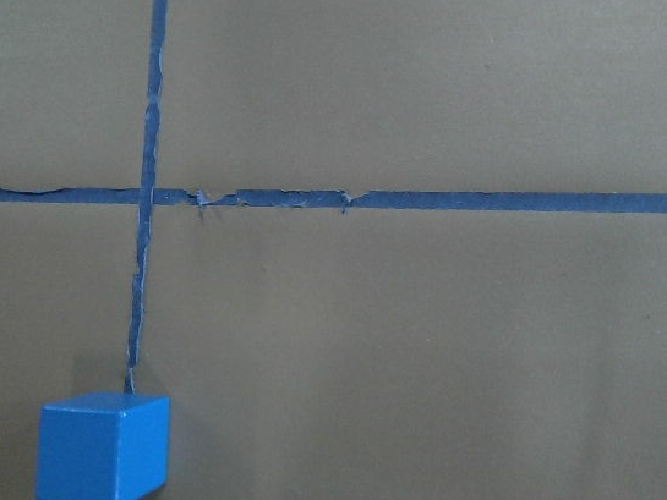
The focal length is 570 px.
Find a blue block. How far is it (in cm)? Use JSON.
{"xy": [103, 440], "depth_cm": 28.7}
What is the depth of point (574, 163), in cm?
29.8
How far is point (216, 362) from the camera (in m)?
0.331
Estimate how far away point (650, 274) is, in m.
0.286
